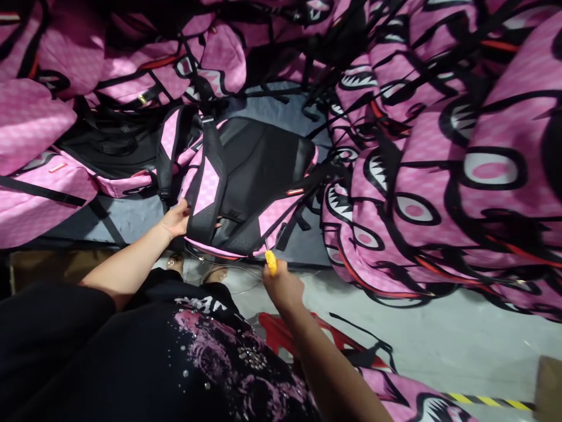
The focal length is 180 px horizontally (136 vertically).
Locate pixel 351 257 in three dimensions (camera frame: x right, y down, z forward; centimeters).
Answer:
(16.7, 16.3, 60.7)

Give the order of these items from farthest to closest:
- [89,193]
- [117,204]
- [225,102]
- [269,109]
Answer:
[269,109] → [225,102] → [117,204] → [89,193]

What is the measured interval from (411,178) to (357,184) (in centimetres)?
9.7

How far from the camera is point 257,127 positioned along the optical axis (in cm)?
51.0

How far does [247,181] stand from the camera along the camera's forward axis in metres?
0.485

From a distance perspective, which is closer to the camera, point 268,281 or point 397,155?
point 268,281

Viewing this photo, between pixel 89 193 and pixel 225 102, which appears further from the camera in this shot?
pixel 225 102

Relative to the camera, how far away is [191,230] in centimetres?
38.8

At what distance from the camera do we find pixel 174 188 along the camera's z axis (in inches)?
19.95

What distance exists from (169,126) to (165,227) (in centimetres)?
38.9

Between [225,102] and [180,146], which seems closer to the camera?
[180,146]

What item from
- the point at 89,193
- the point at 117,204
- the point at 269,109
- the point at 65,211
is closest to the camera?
the point at 65,211

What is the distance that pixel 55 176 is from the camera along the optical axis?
24.9 centimetres

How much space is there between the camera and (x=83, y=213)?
1.315 ft

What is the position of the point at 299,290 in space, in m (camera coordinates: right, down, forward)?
(0.033, 0.221, 0.440)

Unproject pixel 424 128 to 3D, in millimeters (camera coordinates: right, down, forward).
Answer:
(280, -237, 565)

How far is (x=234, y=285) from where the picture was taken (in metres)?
1.199

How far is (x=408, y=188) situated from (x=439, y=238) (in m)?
0.142

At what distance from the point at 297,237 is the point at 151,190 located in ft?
1.687

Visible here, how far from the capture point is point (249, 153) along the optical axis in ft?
1.581

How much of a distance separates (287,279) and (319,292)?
4.080 ft

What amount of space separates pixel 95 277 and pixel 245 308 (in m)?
1.201

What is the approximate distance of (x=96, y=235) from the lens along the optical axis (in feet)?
1.298
